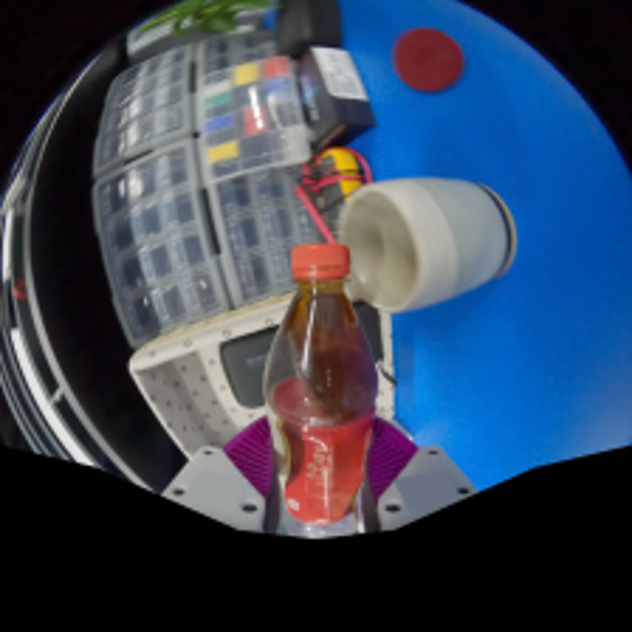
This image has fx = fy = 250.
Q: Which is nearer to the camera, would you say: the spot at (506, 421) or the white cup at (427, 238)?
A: The white cup at (427, 238).
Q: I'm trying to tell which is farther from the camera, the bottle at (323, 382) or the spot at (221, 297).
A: The spot at (221, 297).
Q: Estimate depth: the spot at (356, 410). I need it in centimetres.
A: About 9.2 centimetres.
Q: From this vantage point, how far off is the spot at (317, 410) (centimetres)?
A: About 8.9 centimetres.
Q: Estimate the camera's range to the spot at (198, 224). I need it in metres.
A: About 0.293 metres.
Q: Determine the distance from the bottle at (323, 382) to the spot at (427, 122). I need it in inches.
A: About 8.9 inches.
